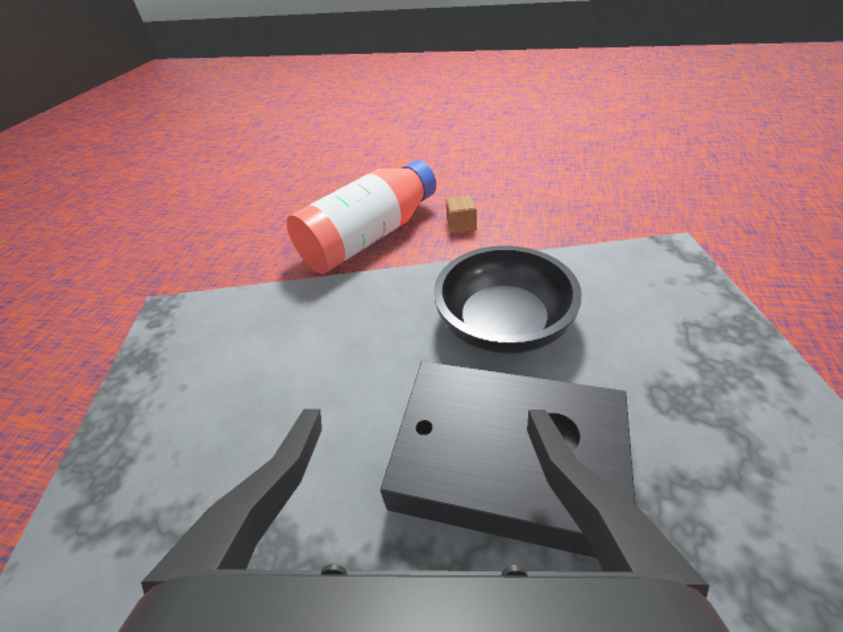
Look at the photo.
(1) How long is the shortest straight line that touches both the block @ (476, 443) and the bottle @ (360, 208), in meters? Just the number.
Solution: 0.11
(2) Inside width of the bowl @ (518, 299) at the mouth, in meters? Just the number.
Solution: 0.07
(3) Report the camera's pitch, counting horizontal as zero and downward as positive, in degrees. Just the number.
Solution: 44
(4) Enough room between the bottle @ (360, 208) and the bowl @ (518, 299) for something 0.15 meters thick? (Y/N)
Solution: N
